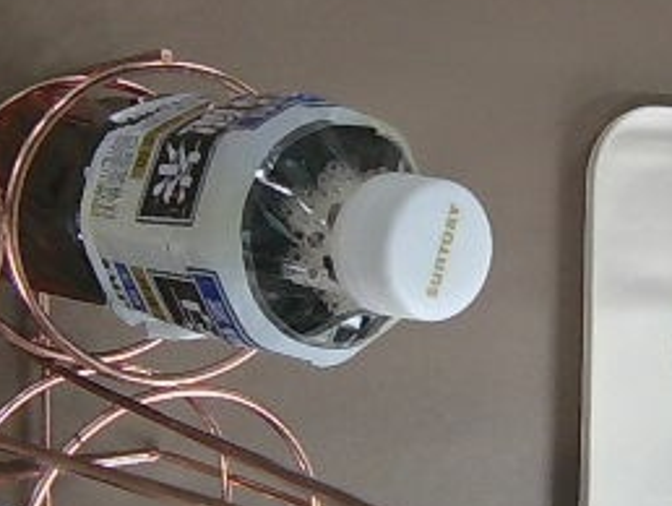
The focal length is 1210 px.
The distance from the camera to the spot at (616,118) is 53.1 cm.
The direct distance between the spot at (584,275) and the spot at (657,168) works out to 6.2 cm.
Comparing how far the spot at (584,275) and the spot at (139,444) are from the camera, the nearer is the spot at (139,444).
The distance between the lens and the spot at (1,288) is 42.0 cm.
The camera sees the spot at (657,168) at a depth of 54.0 cm.
The spot at (321,215) has a depth from the camera of 26.4 cm.
